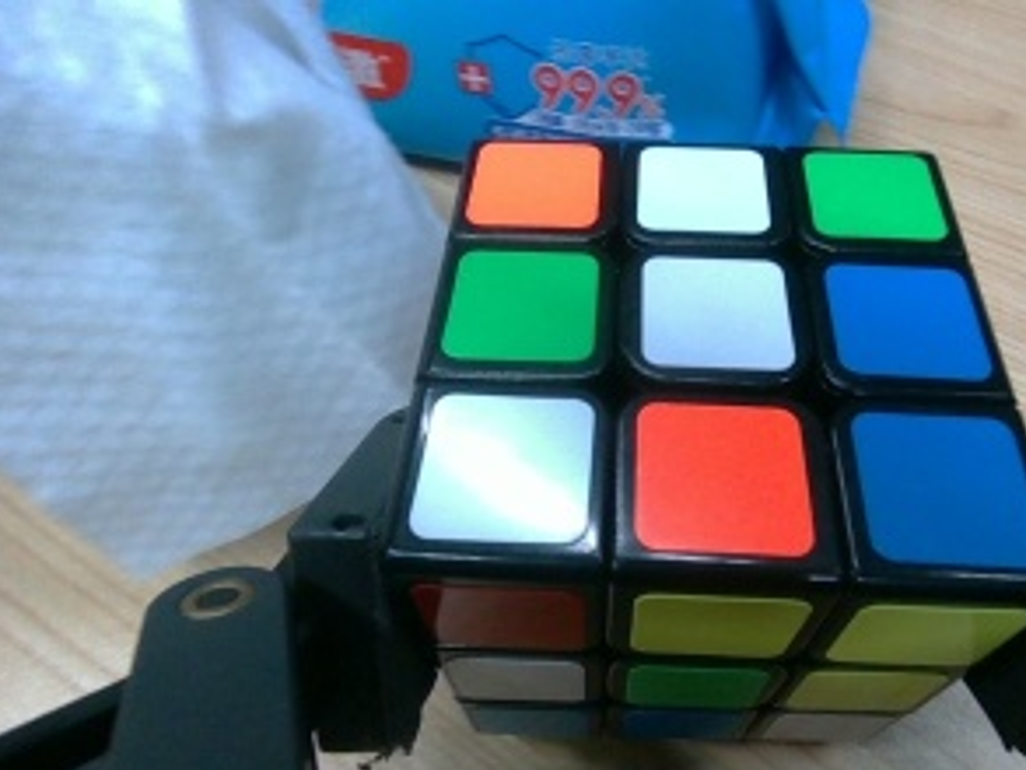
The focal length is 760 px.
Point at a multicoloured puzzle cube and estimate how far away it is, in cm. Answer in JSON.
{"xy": [723, 533], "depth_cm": 5.5}
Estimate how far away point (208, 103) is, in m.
0.077
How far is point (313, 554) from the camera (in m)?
0.061
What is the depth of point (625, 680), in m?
0.074
